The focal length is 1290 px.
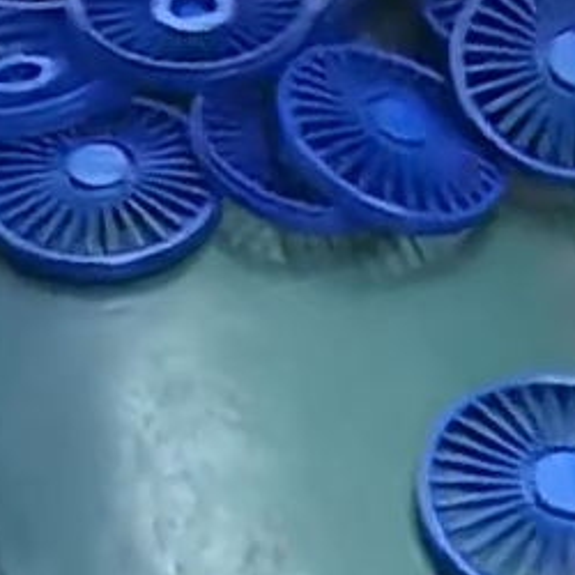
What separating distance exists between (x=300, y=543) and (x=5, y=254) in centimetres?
15.0

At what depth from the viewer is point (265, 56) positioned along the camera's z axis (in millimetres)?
481

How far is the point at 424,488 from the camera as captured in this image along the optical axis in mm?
389

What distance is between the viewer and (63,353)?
435 mm

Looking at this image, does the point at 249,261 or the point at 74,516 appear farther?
the point at 249,261

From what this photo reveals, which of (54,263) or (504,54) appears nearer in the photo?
(54,263)

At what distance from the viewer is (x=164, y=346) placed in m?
0.434

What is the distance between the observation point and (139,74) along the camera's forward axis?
470 mm

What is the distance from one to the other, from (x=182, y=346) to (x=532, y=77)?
0.554 feet

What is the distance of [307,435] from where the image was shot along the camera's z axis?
409 millimetres

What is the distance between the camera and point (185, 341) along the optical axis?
0.434m

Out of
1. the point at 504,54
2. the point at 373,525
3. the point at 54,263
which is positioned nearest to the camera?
the point at 373,525

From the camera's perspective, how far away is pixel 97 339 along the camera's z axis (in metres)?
0.437

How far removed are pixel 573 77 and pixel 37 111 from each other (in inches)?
7.76

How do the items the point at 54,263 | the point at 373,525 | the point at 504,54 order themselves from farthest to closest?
the point at 504,54
the point at 54,263
the point at 373,525

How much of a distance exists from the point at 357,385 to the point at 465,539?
0.067 m

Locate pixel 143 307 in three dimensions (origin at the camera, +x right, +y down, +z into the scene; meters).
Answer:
(-0.050, 0.007, 0.445)

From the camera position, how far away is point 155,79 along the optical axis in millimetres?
473

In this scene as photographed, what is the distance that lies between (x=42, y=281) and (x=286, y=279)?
0.085m

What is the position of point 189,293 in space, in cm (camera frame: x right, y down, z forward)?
(-3.4, 0.2, 44.8)

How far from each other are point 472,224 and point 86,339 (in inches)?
5.73

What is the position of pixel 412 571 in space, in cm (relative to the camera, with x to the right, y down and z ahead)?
(3.6, 8.2, 37.0)

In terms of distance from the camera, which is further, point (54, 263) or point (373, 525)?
point (54, 263)
